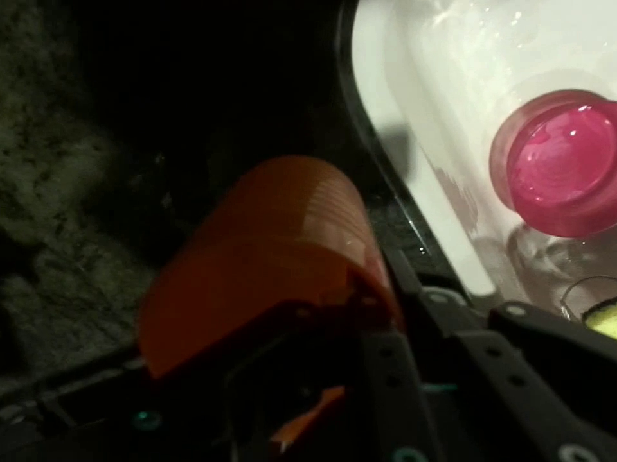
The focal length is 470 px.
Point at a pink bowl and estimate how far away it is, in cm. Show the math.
Pixel: (576, 156)
Edge pixels: (552, 234), (597, 95)
Apparent span = sqrt((597 - 552)**2 + (234 - 95)**2) = 146 px
Physical span ~ 12.4 cm
Distance from the camera = focal length * physical span / apparent span = 470 * 12.4 / 146 = 39.9 cm
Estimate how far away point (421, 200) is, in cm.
26.3
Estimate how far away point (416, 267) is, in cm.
25.9
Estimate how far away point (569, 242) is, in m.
0.466
